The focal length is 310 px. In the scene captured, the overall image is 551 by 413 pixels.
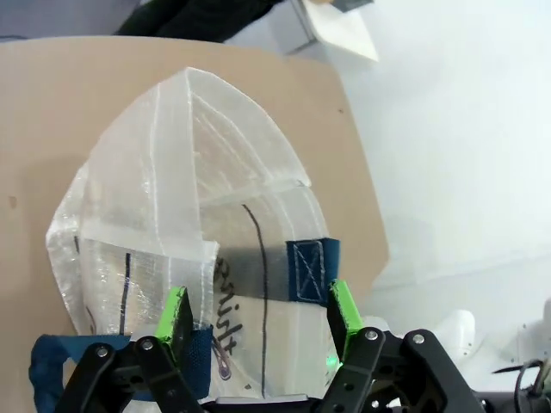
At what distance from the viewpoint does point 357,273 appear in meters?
0.733

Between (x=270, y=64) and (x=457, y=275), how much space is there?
130.6cm

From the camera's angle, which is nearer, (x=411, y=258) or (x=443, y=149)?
(x=443, y=149)

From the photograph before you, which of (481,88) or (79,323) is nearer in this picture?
(79,323)

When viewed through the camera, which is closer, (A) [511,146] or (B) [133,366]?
(B) [133,366]

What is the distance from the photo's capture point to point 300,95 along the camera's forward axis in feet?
2.151

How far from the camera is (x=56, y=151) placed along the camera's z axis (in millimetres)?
272

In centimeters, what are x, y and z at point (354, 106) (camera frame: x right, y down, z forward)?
(35.5, -56.7, 142.1)

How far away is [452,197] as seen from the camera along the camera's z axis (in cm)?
126.8

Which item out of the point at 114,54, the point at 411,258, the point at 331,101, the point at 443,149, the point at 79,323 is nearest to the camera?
the point at 79,323

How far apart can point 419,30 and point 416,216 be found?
34.61 inches

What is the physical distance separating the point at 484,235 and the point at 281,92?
1.158m

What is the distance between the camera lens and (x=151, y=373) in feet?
0.270

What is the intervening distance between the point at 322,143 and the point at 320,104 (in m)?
0.112

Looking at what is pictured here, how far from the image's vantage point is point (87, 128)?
30.3cm

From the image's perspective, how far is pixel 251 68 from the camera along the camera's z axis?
0.543 meters

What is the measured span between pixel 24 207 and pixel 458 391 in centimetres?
36.2

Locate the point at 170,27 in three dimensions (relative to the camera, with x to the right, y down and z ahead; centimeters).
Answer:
(-36.3, -63.9, 83.6)

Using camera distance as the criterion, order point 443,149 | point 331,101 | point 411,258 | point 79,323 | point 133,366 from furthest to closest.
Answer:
point 411,258 → point 443,149 → point 331,101 → point 79,323 → point 133,366

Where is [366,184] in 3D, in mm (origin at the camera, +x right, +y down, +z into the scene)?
(239, -106, 852)

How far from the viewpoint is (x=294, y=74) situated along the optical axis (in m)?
0.654

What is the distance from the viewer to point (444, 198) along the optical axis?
1.291m

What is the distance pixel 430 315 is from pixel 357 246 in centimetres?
105.1
